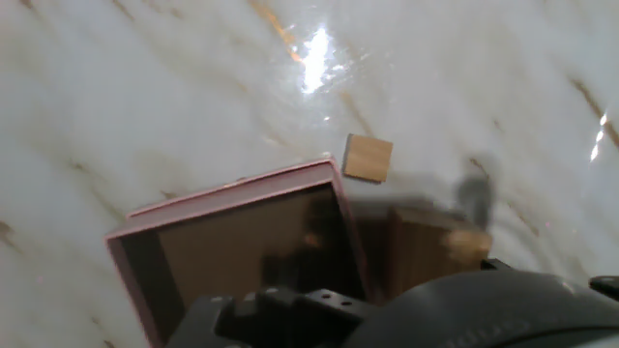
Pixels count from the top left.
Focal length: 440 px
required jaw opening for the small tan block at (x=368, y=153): 1.2 in
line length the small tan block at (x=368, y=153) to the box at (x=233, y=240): 4.9 in
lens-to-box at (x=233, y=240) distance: 13.3 in
